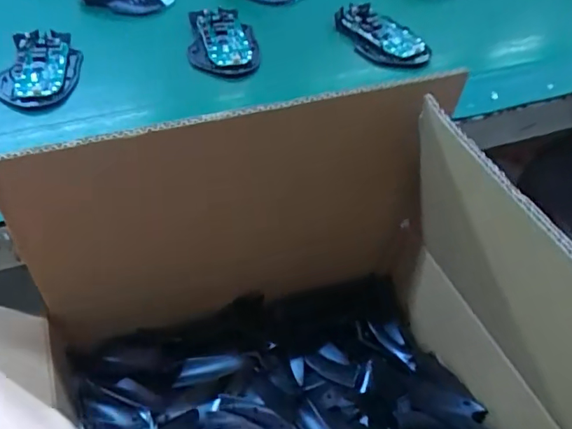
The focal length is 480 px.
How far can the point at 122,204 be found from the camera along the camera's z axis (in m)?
0.55

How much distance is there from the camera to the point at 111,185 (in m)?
0.53

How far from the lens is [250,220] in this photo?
0.59 metres

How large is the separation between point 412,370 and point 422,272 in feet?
0.32

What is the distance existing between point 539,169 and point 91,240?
30.00 inches

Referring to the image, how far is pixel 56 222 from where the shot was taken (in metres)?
0.55

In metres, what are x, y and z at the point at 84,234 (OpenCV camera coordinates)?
(-0.254, 0.026, 0.572)

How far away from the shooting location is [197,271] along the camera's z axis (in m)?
0.63

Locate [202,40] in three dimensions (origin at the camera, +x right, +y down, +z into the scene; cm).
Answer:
(-9.0, -18.6, 49.7)

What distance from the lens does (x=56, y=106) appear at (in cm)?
40.9

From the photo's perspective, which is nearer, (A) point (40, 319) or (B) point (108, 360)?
(A) point (40, 319)

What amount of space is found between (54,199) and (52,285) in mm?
139

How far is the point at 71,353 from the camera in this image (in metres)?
0.46

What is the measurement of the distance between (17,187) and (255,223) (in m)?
0.28

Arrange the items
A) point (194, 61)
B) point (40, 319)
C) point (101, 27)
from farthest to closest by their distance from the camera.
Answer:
point (101, 27)
point (194, 61)
point (40, 319)

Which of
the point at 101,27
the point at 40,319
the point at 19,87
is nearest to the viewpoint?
the point at 40,319

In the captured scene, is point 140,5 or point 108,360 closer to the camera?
point 108,360

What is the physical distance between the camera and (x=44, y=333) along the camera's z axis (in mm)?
387

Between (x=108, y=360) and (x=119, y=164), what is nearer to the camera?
(x=108, y=360)

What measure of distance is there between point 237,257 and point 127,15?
13.02 inches

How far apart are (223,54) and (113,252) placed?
0.952 ft

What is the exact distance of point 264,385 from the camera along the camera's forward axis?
46.7 cm

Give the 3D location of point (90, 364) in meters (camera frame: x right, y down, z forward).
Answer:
(-0.190, 0.146, 0.447)
